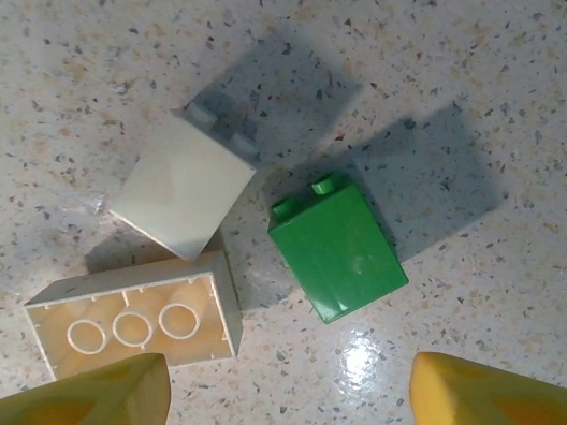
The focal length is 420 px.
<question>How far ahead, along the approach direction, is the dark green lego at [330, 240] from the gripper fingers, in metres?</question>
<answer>0.048 metres.</answer>
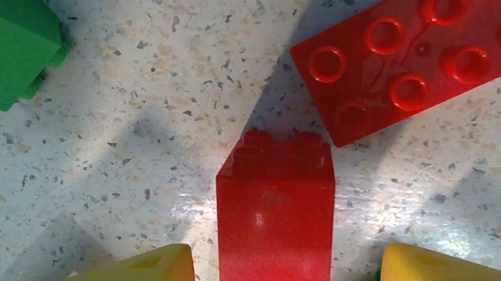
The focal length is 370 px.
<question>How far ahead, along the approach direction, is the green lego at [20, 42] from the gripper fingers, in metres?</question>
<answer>0.036 metres.</answer>
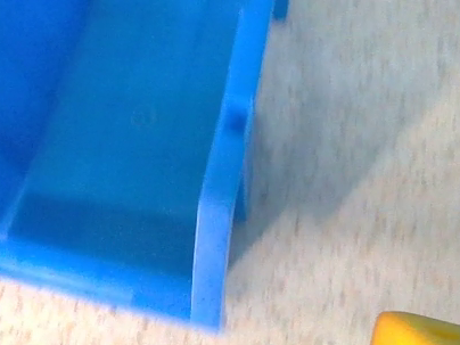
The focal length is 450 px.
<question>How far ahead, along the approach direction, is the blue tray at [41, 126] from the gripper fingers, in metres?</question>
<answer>0.195 metres.</answer>
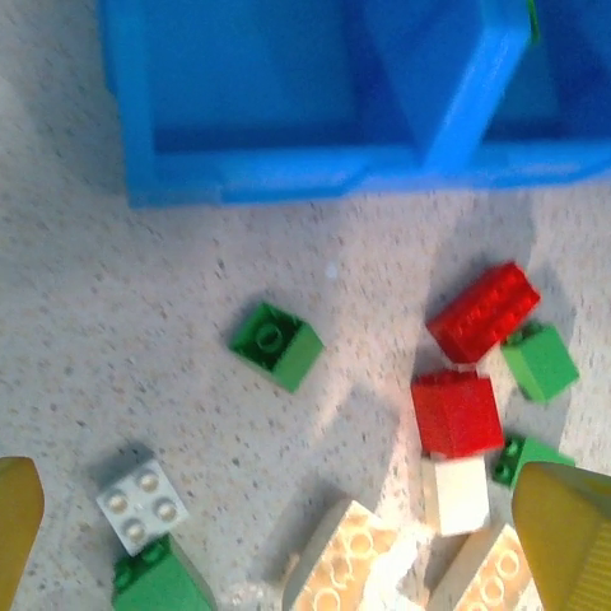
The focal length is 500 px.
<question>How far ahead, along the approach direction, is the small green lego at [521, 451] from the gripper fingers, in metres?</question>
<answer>0.149 metres.</answer>
